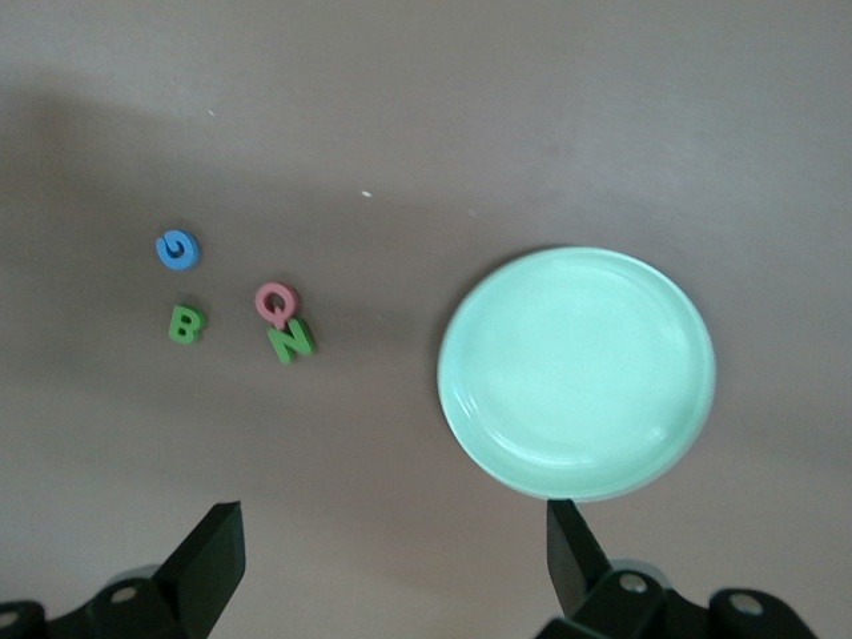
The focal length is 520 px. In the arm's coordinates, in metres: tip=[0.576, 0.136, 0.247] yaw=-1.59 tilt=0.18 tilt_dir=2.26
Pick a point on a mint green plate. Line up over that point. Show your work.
Mint green plate: pixel (578, 365)
Where the gripper would land: (452, 332)
Offset right in the image ≈ 0.095 m
Offset up in the image ≈ -0.030 m
Image right, in the arm's axes = (cos(yaw), sin(yaw)) = (cos(-1.59), sin(-1.59)) = (-0.019, -1.000)
Image up, in the arm's axes = (-sin(yaw), cos(yaw)) = (1.000, -0.019)
Move = offset right × image right + offset up × image up = 0.095 × (-0.019, -1.000) + (-0.030) × (1.000, -0.019) = (-0.032, -0.094) m
Goal = tip + move = (0.576, 0.136) + (-0.032, -0.094) = (0.544, 0.042) m
Length of the move = √((-0.032)² + (-0.094)²) = 0.099 m
Lined up to begin with (within 0.02 m)? 0.099 ≥ 0.02, so no
